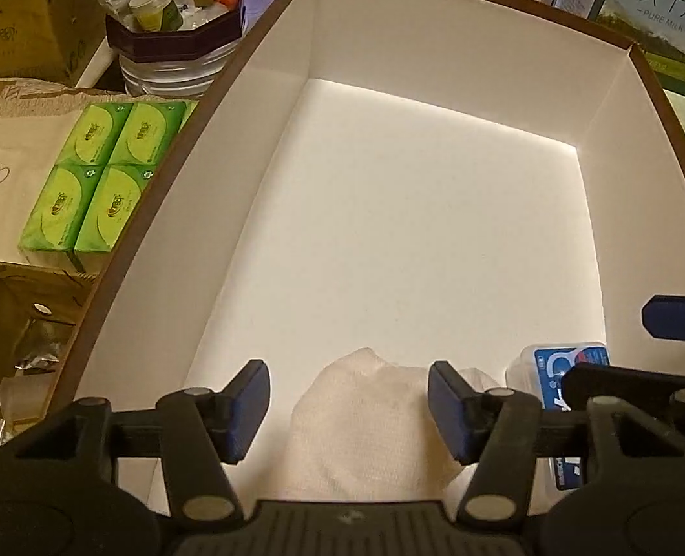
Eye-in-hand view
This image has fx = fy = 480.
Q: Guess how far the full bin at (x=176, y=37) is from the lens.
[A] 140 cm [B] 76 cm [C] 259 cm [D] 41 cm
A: [B]
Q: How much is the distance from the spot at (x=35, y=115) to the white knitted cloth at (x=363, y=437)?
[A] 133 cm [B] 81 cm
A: [B]
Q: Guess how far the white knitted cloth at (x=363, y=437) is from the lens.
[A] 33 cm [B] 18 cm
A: [B]
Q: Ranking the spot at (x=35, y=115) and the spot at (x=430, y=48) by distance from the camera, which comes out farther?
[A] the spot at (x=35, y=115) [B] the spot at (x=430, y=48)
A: [A]
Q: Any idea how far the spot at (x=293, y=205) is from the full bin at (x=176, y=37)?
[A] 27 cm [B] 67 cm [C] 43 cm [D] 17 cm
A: [B]
